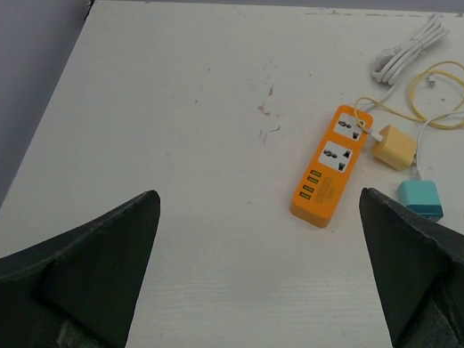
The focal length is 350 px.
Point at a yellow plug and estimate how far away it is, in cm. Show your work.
Position in the image: (395, 149)
Edges: (381, 140), (412, 158)
Apparent size = √((412 − 381)² + (158 − 140)²) = 36 px
Physical size ≈ 4.5 cm
Depth = focal length × physical size ÷ apparent size = 350 × 4.5 ÷ 36 = 43.8 cm
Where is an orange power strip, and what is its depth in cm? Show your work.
Position in the image: (321, 188)
Edges: (313, 156), (350, 174)
Apparent size = √((350 − 313)² + (174 − 156)²) = 41 px
Physical size ≈ 4.7 cm
Depth = focal length × physical size ÷ apparent size = 350 × 4.7 ÷ 41 = 40.1 cm
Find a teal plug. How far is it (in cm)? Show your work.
Position in the image: (418, 196)
Edges: (398, 199), (440, 201)
Apparent size = √((440 − 398)² + (201 − 199)²) = 42 px
Physical size ≈ 4.5 cm
Depth = focal length × physical size ÷ apparent size = 350 × 4.5 ÷ 42 = 37.5 cm
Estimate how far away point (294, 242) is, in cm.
38.7
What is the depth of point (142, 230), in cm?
12.6
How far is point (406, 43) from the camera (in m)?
0.563
